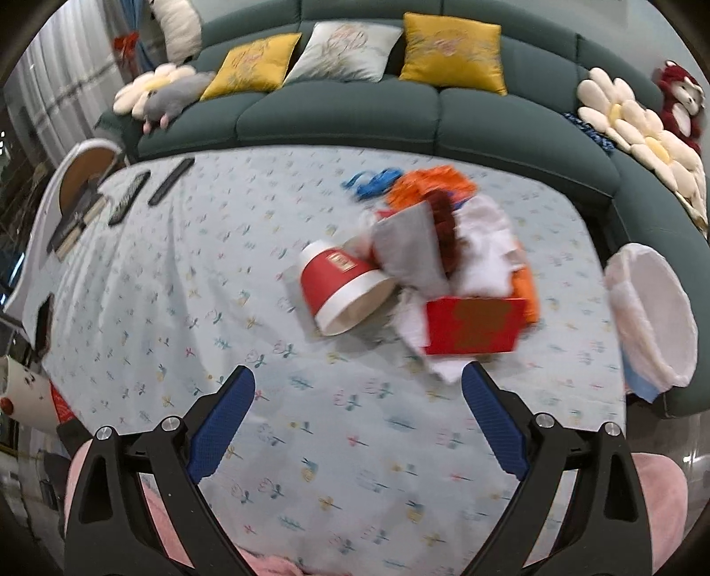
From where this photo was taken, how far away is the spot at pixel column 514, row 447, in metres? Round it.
Estimated at 0.07 metres.
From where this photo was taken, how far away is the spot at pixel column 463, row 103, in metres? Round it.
Estimated at 0.72 metres.
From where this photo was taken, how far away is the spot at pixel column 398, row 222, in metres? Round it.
Estimated at 0.23 metres.
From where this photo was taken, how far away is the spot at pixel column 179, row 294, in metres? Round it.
Estimated at 0.30 metres.
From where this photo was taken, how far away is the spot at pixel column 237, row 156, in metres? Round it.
Estimated at 0.48 metres.
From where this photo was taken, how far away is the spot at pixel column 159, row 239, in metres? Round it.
Estimated at 0.36 metres.
